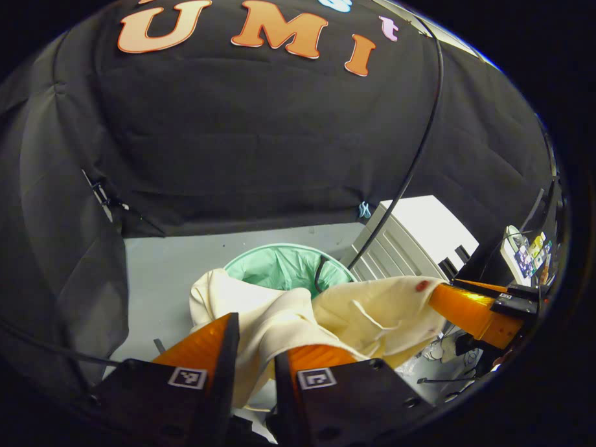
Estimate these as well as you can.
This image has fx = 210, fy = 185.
- deeper object, the surface at <380, 183> vs the surface at <362, 98>: The surface at <380, 183>.
- true distance the surface at <243, 232> to the surface at <380, 183>: 0.893 m.
- deeper of the surface at <203, 201> and the surface at <177, 78>: The surface at <203, 201>.
